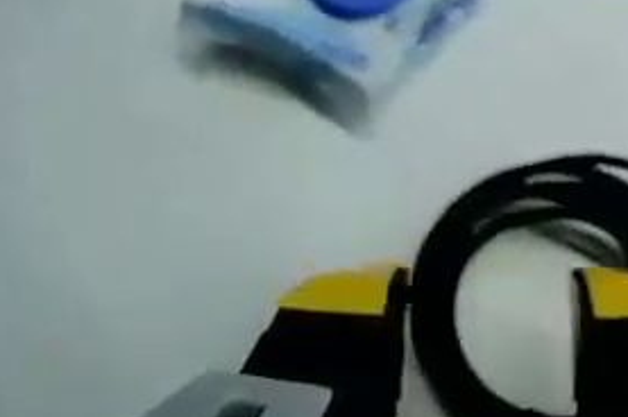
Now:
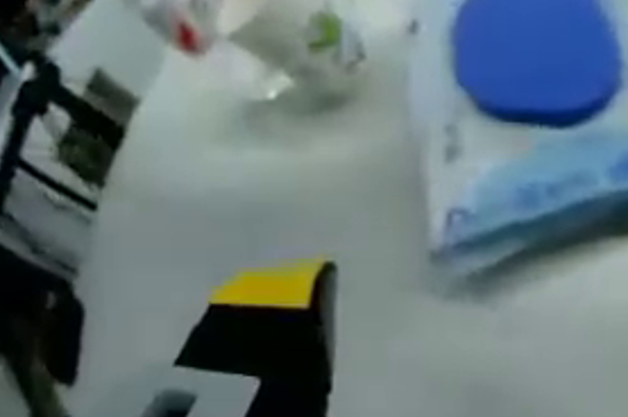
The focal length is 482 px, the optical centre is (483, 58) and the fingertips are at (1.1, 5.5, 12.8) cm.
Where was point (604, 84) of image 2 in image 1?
[367, 6]
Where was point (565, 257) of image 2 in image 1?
[255, 81]
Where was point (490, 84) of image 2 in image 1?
out of view
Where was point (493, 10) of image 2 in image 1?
out of view
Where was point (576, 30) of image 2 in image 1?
out of view
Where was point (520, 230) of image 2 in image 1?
[240, 29]
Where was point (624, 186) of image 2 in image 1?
[314, 54]
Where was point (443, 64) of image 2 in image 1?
out of view
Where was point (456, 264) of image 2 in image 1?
[193, 28]
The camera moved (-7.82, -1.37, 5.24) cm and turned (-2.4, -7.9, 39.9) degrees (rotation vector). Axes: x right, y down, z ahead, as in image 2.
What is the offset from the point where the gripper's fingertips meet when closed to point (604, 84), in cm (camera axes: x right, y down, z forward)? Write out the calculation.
Same point in image 1: (367, 6)
Lens distortion: small
Without the rotation = (367, 6) rotated by (2.4, 7.9, -39.9) degrees = (418, 51)
Disparity in x = 418 - 604 = -186 px
Pixels from centre = 418 - 483 = -65 px
Depth = (focal length * move right - pixels from centre * move ahead) / disparity = (482 * (-7.82) - (-65) * 5.24) / (-186) = (-3769.24 - (-340.6)) / (-186) = -3428.64 / (-186) = 18.4 cm
Right of the camera = (x - centre x) * depth / focal length = (604 - 483) * 18.4 / 482 = 4.6 cm
Down from the camera = (y - centre y) * depth / focal length = (84 - 58) * 18.4 / 482 = 1.0 cm
From the fingertips = (right, down, depth) - fingertips = (4.6, 1.0, 18.4) - (1.1, 5.5, 12.8) = (3.5, -4.5, 5.6) cm
Between the fingers? no
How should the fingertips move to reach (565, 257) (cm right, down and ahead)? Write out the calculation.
Same point in image 1: (255, 81)
Lens distortion: too large to triangulate
Estimated depth: about 15.9 cm
Right of the camera: about 2.9 cm
Down from the camera: about 7.1 cm
From the fingertips = (right, down, depth) - fingertips = (2.9, 7.1, 15.9) - (1.1, 5.5, 12.8) = (1.8, 1.6, 3.1) cm
Between the fingers? no
